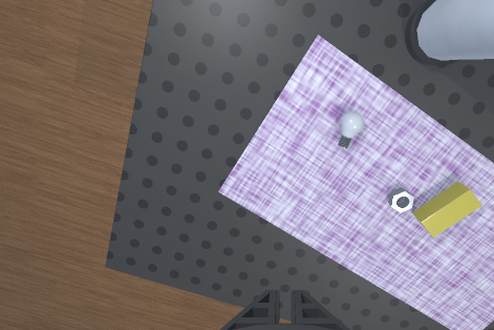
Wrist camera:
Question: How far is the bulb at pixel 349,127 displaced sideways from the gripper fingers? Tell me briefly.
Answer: Best guess: 90 mm to the right.

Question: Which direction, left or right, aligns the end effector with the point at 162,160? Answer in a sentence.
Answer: It's left for the point at 162,160.

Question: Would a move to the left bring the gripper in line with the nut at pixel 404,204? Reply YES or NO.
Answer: NO

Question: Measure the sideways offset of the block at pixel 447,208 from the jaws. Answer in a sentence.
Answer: That's 245 mm to the right.

